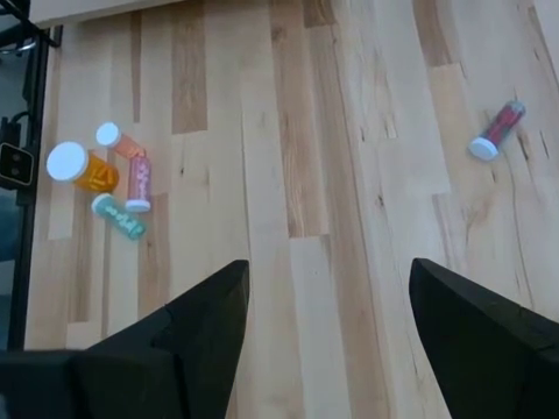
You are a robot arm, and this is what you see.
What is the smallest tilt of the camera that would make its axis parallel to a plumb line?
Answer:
18°
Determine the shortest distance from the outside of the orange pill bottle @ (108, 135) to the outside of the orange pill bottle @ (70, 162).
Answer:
1.3 centimetres
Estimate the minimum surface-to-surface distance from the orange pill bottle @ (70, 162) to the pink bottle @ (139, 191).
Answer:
1.6 centimetres
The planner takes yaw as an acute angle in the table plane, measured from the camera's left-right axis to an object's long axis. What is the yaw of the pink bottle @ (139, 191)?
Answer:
79°
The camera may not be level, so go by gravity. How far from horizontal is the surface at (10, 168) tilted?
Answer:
86°
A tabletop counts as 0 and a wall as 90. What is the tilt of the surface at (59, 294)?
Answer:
0°
